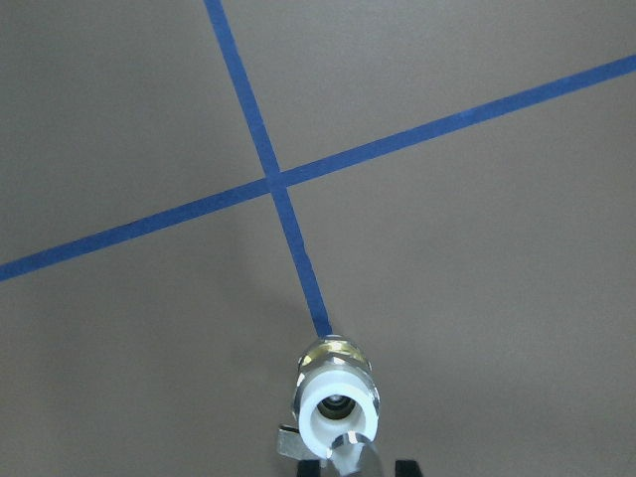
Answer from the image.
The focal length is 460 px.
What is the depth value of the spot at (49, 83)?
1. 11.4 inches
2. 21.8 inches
1
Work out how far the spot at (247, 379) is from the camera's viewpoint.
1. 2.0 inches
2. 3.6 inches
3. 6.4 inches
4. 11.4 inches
4
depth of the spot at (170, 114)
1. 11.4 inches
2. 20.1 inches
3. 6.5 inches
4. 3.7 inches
1
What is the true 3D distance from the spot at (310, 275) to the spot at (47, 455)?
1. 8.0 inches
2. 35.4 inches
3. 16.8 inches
1
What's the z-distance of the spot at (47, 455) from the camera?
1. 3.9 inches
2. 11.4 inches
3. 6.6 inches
2
